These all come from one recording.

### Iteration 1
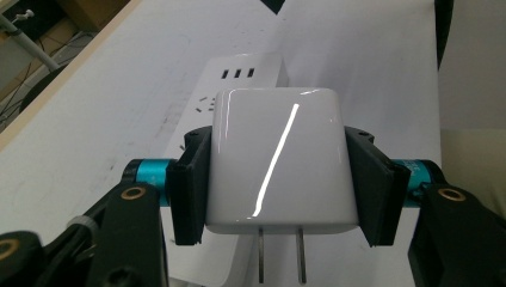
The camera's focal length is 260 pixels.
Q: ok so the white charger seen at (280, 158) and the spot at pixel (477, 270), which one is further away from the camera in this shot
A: white charger seen at (280, 158)

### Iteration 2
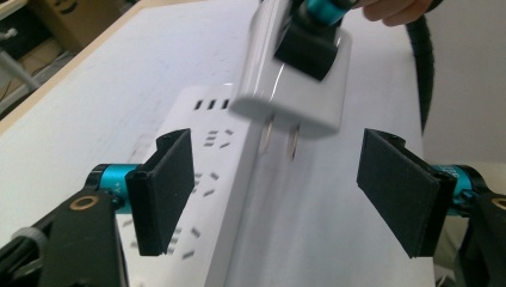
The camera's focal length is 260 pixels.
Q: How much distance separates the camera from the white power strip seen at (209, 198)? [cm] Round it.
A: 18
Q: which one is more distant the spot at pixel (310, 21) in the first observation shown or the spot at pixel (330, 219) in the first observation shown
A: spot at pixel (310, 21) in the first observation shown
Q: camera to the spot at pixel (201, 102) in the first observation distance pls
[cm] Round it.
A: 25
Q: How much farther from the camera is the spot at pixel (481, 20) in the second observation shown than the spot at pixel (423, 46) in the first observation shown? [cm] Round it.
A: 106
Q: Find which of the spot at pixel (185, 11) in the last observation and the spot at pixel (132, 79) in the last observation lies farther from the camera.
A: spot at pixel (185, 11) in the last observation
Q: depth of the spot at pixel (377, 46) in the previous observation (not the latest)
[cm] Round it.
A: 28
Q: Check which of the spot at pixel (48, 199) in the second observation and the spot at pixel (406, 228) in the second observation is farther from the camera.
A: spot at pixel (48, 199) in the second observation
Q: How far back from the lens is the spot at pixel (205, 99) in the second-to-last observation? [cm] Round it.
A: 25
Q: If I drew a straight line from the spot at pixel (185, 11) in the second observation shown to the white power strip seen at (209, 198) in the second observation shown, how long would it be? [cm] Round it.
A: 46
